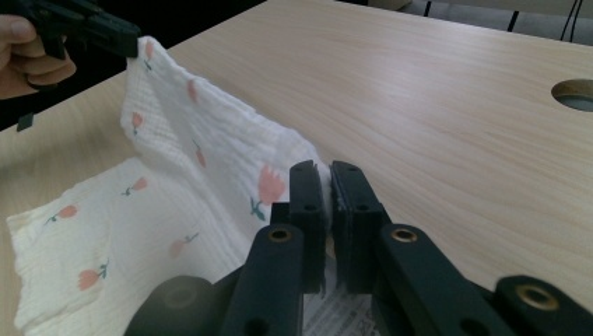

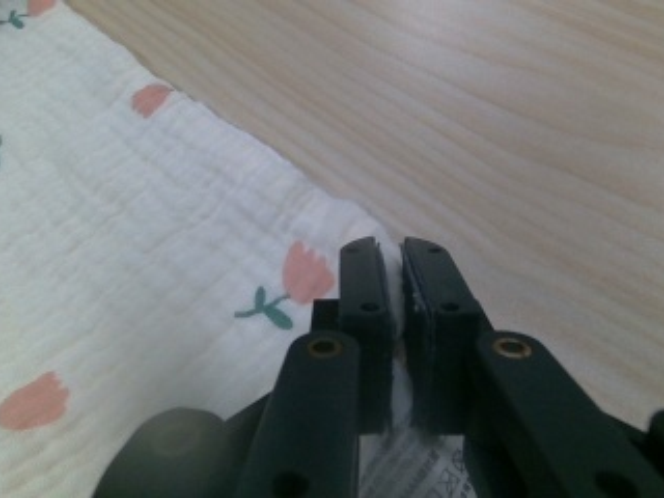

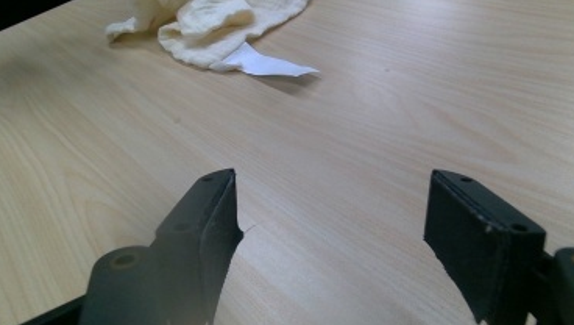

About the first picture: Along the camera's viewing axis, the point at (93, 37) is 27 cm out.
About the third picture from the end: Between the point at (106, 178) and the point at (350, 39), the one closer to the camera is the point at (106, 178).
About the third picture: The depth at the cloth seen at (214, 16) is 33 cm.
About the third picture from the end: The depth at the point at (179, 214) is 27 cm.
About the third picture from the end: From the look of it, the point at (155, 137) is 29 cm from the camera.
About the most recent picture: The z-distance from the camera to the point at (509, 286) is 6 cm.
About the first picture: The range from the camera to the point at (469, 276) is 18 cm.
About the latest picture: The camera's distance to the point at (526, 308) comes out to 7 cm.
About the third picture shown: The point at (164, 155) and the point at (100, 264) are 17 cm apart.
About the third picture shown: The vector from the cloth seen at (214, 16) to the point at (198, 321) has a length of 32 cm.
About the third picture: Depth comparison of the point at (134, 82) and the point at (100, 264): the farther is the point at (134, 82).
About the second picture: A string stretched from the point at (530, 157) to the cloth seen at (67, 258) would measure 15 cm.
